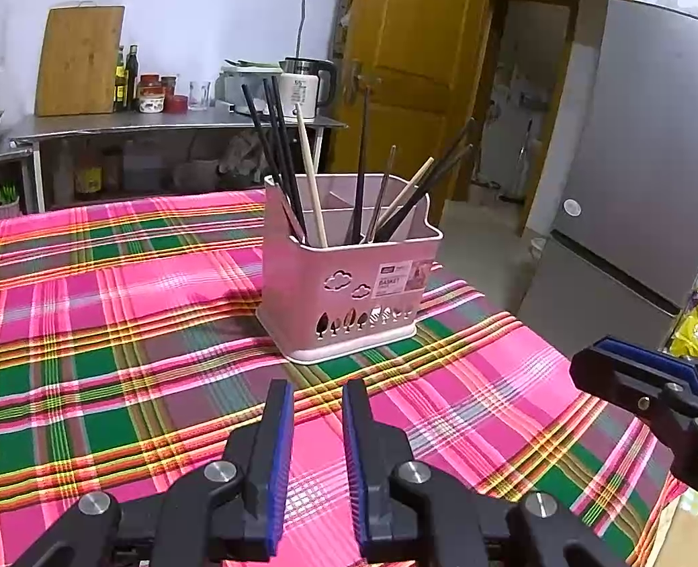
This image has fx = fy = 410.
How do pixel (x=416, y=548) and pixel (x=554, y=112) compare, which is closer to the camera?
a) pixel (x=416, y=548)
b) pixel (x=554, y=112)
a) pixel (x=416, y=548)
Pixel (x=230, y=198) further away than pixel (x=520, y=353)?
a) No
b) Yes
b) Yes
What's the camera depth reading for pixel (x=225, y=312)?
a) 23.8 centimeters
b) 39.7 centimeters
b) 39.7 centimeters
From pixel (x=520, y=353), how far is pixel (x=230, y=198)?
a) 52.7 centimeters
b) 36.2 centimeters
a) 52.7 centimeters
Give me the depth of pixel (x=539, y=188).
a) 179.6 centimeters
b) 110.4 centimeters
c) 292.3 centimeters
c) 292.3 centimeters
